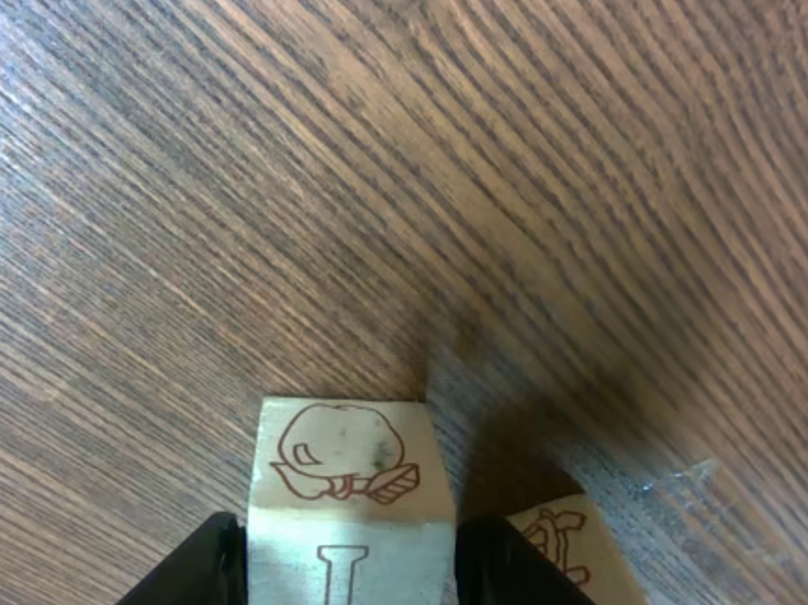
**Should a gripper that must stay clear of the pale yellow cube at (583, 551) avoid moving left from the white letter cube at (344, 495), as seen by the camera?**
No

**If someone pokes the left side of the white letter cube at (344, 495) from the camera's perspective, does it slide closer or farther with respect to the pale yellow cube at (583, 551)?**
Closer

